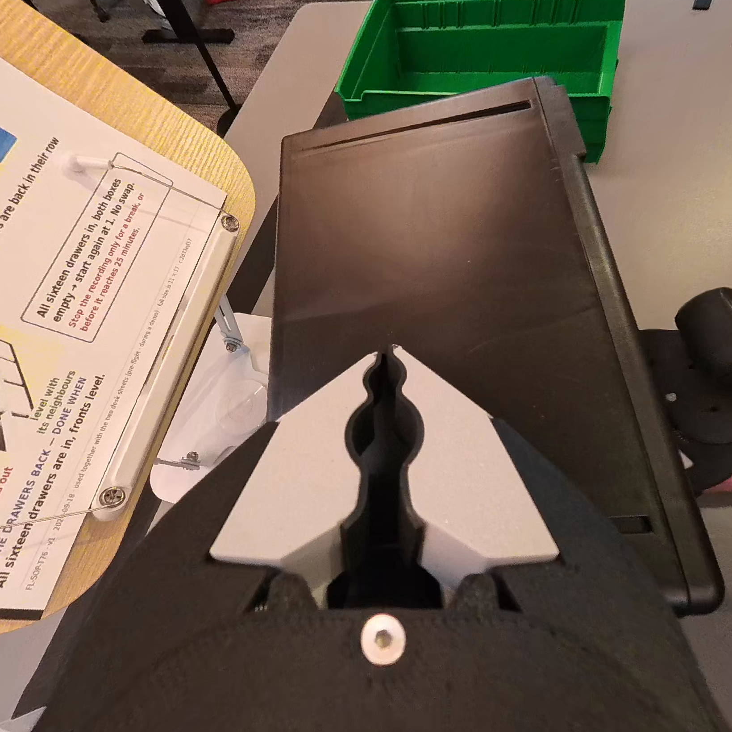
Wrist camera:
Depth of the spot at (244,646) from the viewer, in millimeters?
about 47 millimeters
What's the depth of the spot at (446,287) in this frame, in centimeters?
about 16.5 centimeters
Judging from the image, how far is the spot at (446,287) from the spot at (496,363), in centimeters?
about 4.3 centimeters
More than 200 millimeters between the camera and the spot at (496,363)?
no
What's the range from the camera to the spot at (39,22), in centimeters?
about 24.9 centimeters
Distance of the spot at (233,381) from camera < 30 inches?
yes
